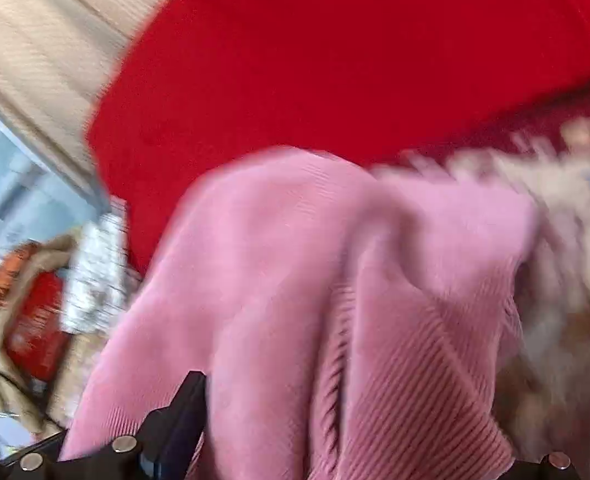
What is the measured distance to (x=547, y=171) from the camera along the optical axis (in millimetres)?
185

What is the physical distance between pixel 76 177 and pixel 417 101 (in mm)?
1365

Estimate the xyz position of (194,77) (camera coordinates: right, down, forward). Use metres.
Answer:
(-0.177, -0.295, 0.538)

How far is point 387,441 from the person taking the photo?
6.7 centimetres

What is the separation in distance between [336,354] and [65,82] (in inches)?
50.69

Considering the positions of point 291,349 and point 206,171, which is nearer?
point 291,349

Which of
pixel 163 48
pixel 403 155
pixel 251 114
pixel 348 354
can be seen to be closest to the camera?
pixel 348 354

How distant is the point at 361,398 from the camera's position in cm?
7.8

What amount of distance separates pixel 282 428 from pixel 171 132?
2.077 feet

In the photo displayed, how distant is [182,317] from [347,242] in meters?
0.081

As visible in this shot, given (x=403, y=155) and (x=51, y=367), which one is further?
(x=51, y=367)

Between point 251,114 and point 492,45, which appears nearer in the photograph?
point 492,45

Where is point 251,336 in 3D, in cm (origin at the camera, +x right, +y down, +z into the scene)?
(-1.5, 3.2, 10.9)

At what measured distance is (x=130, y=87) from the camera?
2.175 ft

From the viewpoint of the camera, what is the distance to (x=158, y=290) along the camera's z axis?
16.3 cm

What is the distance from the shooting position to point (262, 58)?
44.9cm

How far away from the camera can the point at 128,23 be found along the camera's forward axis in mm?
738

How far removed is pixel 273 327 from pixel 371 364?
36 mm

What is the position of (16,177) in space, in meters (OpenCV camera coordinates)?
(-1.123, -0.305, 1.014)

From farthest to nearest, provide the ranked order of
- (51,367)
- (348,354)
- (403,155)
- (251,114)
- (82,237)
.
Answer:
(82,237)
(51,367)
(251,114)
(403,155)
(348,354)

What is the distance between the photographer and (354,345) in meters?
0.093

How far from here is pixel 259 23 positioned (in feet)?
1.417

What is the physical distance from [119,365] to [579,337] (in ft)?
0.714
